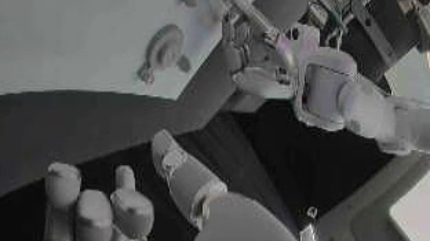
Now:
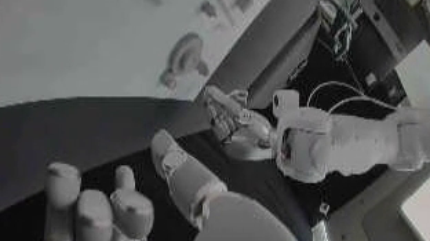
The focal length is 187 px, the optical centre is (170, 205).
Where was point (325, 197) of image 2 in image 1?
[314, 200]
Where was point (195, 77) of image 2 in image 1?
[175, 73]
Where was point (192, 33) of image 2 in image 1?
[171, 25]
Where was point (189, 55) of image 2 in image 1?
[168, 49]
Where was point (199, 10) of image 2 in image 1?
[178, 0]
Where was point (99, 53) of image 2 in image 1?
[68, 43]
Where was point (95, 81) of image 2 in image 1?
[65, 74]
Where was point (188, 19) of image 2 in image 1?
[165, 10]
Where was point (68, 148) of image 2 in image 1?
[40, 144]
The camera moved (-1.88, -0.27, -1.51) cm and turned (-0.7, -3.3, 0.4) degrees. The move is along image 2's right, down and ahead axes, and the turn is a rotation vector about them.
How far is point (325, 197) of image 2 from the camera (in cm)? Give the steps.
In image 1: (314, 200)
Lens distortion: too large to triangulate
Depth: about 284.5 cm
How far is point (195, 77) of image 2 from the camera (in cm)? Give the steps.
In image 1: (175, 73)
Lens distortion: too large to triangulate
Depth: about 33.2 cm
